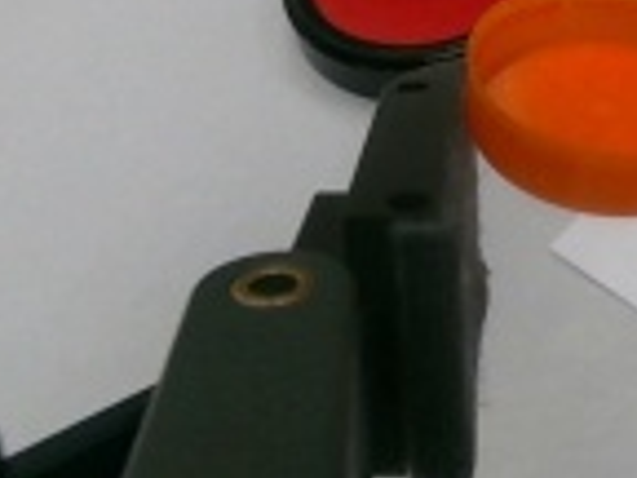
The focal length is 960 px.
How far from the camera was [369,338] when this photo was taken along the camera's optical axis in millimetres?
82

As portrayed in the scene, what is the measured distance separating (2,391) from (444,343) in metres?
0.142

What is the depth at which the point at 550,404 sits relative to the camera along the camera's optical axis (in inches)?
6.69

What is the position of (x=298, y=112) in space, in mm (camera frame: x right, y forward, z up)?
(-4, 225, 29)

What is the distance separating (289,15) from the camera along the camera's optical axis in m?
0.226

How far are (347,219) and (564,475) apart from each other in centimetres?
10.0

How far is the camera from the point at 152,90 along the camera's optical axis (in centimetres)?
24.0

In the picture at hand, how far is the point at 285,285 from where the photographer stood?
81 millimetres

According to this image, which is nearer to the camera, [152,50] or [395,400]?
[395,400]

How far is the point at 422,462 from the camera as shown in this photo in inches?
3.22

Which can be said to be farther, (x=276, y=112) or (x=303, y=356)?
(x=276, y=112)

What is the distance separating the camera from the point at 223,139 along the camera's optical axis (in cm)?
22.6

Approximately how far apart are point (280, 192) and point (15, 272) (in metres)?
0.057

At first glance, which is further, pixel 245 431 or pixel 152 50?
pixel 152 50

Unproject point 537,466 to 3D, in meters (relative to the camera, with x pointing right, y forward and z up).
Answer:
(0.038, 0.164, -0.040)

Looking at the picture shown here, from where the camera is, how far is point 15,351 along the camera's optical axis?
207 millimetres

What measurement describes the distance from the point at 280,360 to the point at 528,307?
0.394 ft

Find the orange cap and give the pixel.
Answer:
[612, 95]
